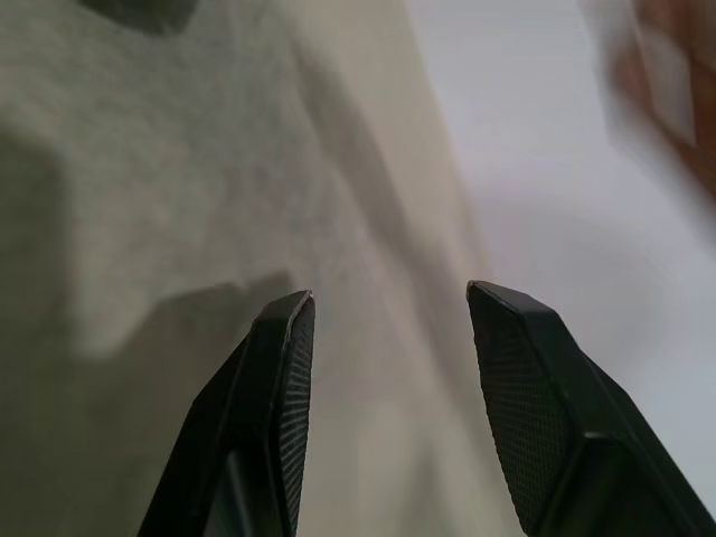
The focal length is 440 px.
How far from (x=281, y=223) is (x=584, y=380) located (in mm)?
84

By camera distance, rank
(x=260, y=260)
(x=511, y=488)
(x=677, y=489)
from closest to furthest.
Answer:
(x=677, y=489) → (x=511, y=488) → (x=260, y=260)

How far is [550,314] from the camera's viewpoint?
0.255 ft

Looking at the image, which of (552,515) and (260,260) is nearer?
(552,515)

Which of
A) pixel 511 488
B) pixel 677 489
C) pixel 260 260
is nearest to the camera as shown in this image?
pixel 677 489

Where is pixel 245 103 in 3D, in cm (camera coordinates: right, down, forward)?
(-2.8, -4.4, 11.6)

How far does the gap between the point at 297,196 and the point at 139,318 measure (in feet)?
0.210

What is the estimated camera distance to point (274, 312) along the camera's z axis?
0.080m

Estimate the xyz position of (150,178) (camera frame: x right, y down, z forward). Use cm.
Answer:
(-4.0, -1.8, 8.8)

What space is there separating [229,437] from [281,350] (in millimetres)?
17

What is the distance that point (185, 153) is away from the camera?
0.318 feet

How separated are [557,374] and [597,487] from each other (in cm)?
1.6

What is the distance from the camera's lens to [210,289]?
96 millimetres

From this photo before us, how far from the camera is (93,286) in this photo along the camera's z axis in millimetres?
75

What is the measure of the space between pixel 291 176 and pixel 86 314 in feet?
0.238

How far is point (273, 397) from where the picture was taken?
67 mm

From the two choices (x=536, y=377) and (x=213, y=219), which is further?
(x=213, y=219)

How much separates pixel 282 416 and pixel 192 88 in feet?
0.251

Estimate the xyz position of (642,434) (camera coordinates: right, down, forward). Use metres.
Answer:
(0.040, 0.023, 0.060)

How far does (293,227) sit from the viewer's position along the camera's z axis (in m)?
0.128

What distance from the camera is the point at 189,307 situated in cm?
9.1

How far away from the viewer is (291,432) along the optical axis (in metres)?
0.071
